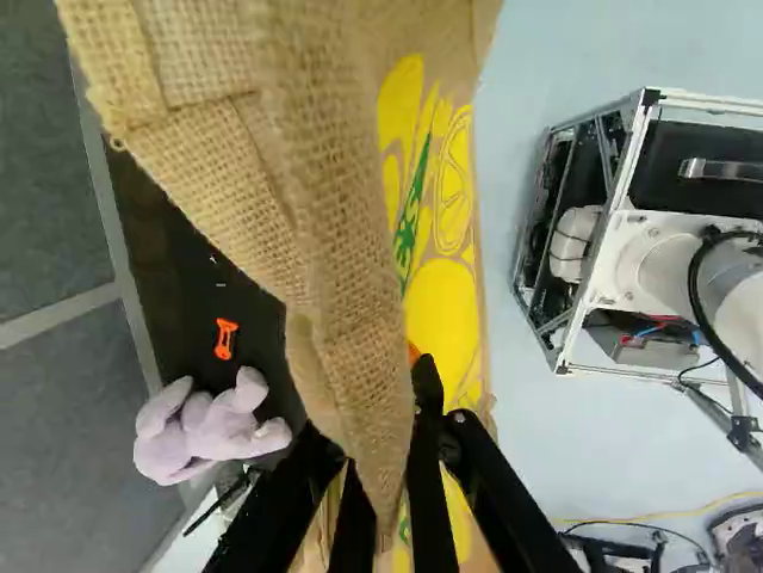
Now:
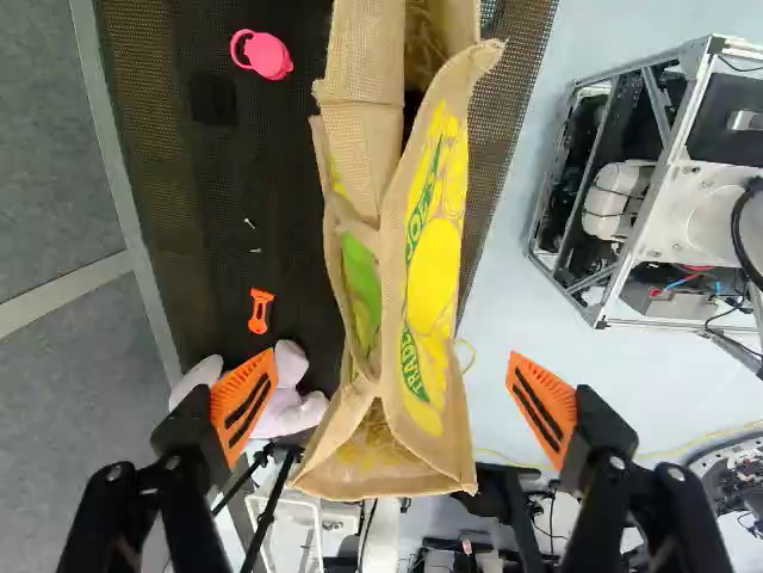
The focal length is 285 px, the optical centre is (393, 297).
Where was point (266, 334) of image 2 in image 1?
[231, 360]
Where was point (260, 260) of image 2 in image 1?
[225, 294]
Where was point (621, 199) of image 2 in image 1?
[580, 244]
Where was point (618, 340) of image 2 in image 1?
[620, 384]
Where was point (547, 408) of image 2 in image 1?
moved
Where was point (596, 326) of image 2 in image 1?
[557, 371]
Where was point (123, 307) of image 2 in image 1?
[109, 329]
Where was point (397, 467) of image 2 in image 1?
hidden
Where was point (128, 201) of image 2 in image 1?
[119, 240]
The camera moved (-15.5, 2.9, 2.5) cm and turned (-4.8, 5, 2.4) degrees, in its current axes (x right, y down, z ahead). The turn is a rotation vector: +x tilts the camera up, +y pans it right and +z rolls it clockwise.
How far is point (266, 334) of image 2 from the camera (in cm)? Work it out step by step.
Match in image 1: (231, 360)
Lens distortion: small
Corrected for the turn = (231, 360) rotated by (4.8, -5, -2.4) degrees = (202, 346)
Disparity in x = 202 - 266 = -64 px
Pixels from centre = 202 - 393 = -191 px
Depth = (focal length * move right - pixels from centre * move ahead) / disparity = (285 * (-15.5) - (-191) * 2.5) / (-64) = (-4417.5 - (-477.5)) / (-64) = -3940 / (-64) = 61.6 cm
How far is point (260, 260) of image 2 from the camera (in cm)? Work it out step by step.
Match in image 1: (225, 294)
Lens distortion: small
Corrected for the turn = (225, 294) rotated by (4.8, -5, -2.4) degrees = (188, 277)
Disparity in x = 188 - 260 = -72 px
Pixels from centre = 188 - 393 = -205 px
Depth = (focal length * move right - pixels from centre * move ahead) / disparity = (285 * (-15.5) - (-205) * 2.5) / (-72) = (-4417.5 - (-512.5)) / (-72) = -3905 / (-72) = 54.2 cm
